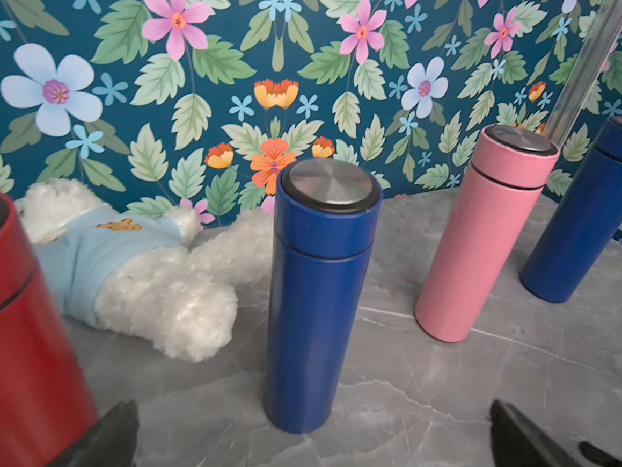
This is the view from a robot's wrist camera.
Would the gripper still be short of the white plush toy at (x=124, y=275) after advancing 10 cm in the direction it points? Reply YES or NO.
YES
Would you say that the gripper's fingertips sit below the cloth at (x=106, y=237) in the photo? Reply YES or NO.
YES
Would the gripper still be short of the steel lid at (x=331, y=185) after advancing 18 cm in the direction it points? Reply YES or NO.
NO
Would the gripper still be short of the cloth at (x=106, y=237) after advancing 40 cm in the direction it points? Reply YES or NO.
NO
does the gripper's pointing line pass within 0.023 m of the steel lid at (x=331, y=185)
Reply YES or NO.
YES
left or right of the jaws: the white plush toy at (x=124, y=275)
Left
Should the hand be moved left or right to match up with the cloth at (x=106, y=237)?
Left
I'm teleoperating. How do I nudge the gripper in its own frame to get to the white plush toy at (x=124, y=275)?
Left by 16.7 cm, down by 9.3 cm, forward by 19.2 cm
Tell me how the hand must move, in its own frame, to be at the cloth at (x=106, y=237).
Left by 19.8 cm, down by 7.8 cm, forward by 22.9 cm
